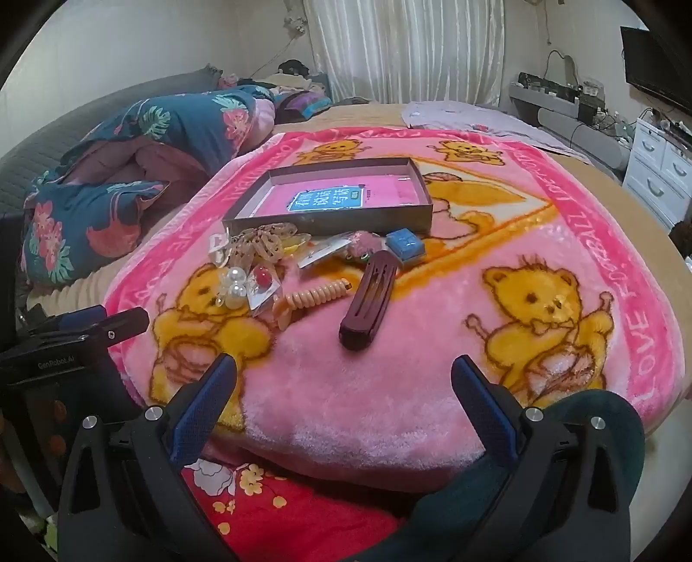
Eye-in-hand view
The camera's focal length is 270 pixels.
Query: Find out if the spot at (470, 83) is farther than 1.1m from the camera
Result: Yes.
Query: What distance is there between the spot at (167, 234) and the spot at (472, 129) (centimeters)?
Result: Close to 101.2cm.
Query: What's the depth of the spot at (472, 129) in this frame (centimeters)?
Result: The depth is 77.0cm.
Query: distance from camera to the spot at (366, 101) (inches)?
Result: The depth is 86.8in.
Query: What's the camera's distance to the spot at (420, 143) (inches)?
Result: Estimated at 26.1in.
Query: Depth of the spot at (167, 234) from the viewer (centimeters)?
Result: Estimated at 46.5cm.
